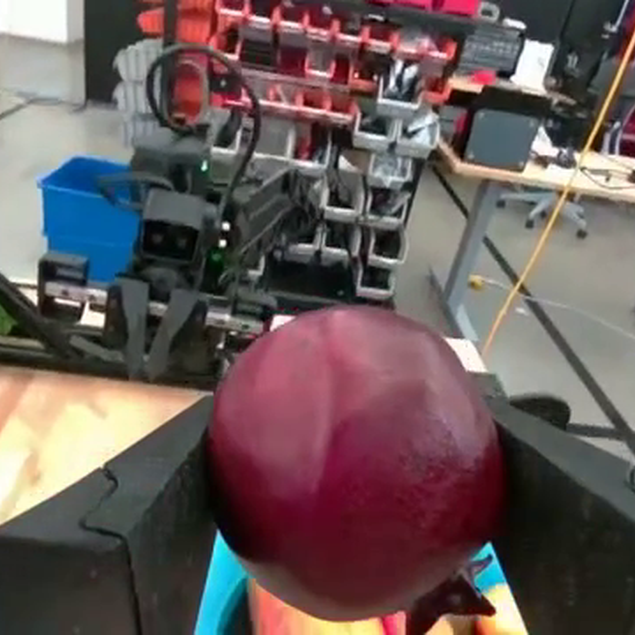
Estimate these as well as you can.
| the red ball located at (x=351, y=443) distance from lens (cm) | 7.8 |
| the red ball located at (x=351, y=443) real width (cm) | 4.4 |
